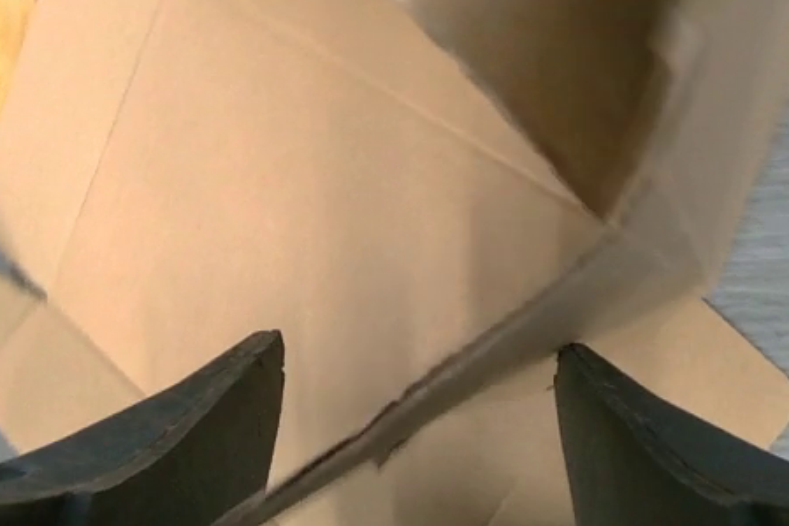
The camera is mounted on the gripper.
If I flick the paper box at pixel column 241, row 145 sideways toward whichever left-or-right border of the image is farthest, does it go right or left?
right
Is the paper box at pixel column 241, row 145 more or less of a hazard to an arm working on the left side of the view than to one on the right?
more
